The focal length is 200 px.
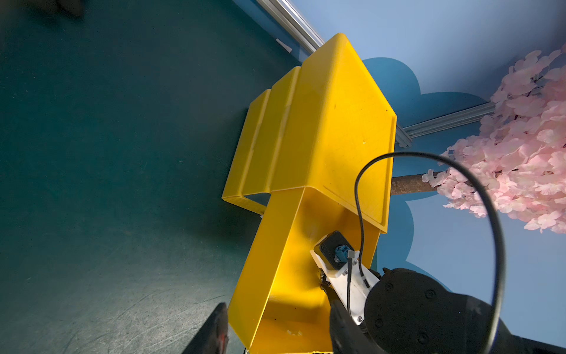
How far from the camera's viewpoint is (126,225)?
278 mm

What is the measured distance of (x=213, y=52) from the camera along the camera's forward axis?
1.219ft

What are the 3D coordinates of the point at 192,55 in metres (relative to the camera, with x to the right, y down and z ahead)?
(-0.154, -0.217, 0.347)

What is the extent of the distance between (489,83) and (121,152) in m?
0.88

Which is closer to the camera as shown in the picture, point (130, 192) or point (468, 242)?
point (130, 192)

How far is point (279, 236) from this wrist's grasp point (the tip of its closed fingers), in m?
0.10

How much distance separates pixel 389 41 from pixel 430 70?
0.527 feet

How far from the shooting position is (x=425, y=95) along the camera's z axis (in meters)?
0.62

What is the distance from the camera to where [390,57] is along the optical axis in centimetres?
50.9

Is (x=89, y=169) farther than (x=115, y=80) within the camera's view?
No

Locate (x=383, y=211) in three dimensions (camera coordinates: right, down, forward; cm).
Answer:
(15.6, 3.3, 29.9)

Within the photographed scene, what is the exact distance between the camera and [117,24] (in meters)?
0.28

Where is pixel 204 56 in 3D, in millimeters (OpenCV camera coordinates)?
(-139, -224, 360)

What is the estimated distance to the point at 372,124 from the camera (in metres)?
0.29

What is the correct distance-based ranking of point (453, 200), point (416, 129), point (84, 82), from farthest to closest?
1. point (416, 129)
2. point (453, 200)
3. point (84, 82)

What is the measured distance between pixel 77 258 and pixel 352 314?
333 mm

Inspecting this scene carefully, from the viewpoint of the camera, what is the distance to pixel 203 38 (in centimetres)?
36.1

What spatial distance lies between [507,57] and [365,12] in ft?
1.23

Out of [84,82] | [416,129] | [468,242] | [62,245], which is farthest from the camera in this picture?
[416,129]

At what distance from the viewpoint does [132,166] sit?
28.6 cm

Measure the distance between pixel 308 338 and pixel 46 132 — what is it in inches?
15.74

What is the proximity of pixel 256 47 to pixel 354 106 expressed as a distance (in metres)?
0.30

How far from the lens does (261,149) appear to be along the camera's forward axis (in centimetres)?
29.9

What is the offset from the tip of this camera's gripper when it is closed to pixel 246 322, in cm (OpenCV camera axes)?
(-3.2, 7.1, 9.6)

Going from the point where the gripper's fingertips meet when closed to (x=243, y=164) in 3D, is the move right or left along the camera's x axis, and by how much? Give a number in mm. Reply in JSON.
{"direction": "left", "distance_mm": 60}

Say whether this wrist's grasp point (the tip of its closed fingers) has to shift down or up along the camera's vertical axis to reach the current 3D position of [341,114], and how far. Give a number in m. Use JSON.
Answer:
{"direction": "up", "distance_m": 0.133}
